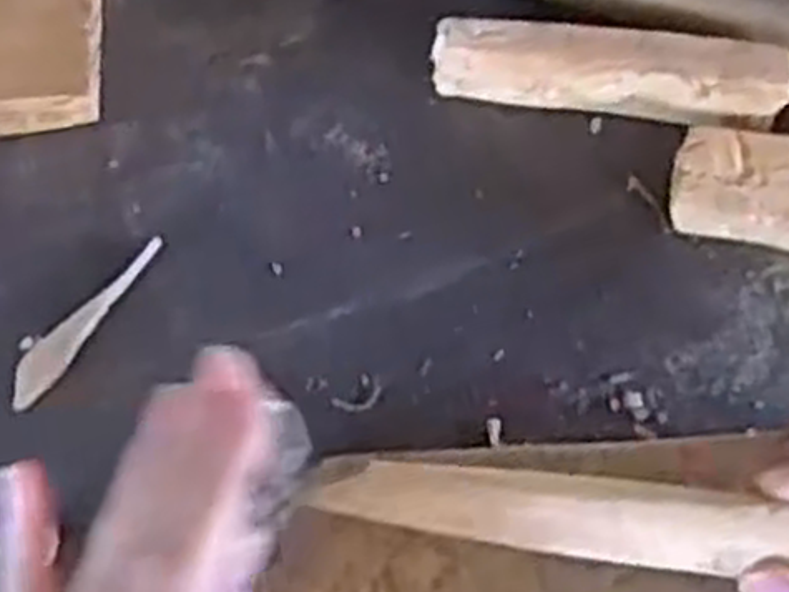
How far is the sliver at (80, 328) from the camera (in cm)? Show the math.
Edges: (163, 241), (11, 395)
True size ~ 6.8 cm
Size in the image = sqrt((163 - 11)**2 + (395 - 241)**2) = 216 px
Focal length ~ 1290 px
Distance from the camera = focal length * true size / size in the image = 1290 * 6.8 / 216 = 40.6 cm
